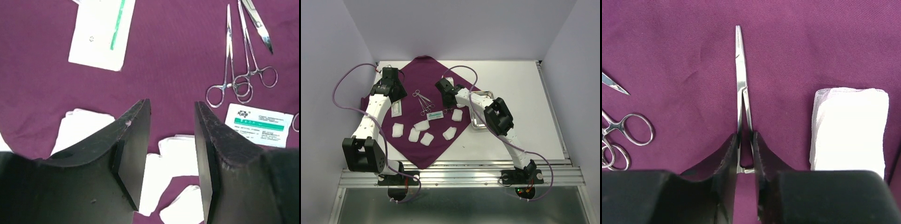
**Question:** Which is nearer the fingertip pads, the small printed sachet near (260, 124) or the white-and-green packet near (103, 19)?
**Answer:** white-and-green packet

